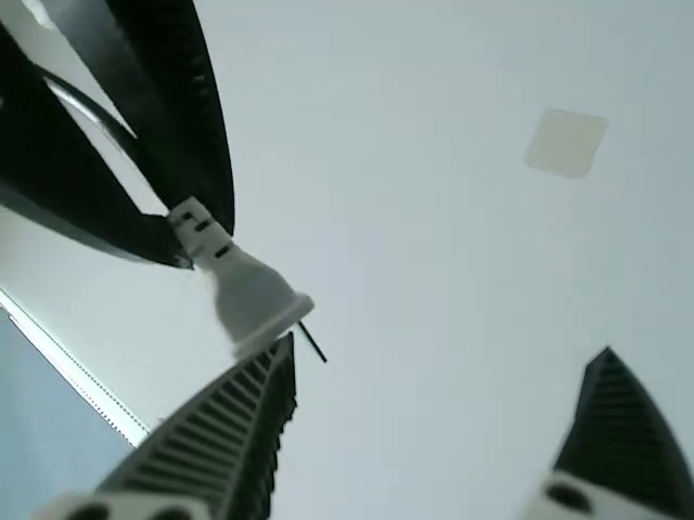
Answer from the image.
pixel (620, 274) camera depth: 0.41 m.
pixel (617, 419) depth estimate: 0.09 m.
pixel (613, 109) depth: 0.42 m.
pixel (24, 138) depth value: 0.09 m.
